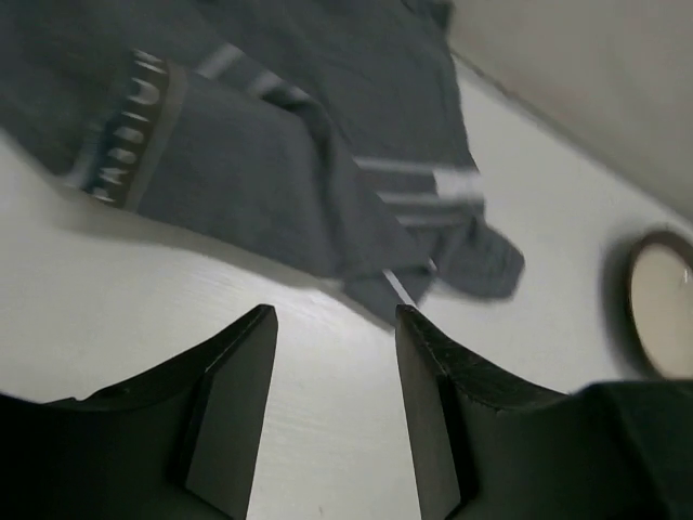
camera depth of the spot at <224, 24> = 34.5 centimetres.
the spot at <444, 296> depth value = 40.3 centimetres.
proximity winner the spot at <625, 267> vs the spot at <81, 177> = The spot at <81, 177>.
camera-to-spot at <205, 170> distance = 26.1 centimetres.
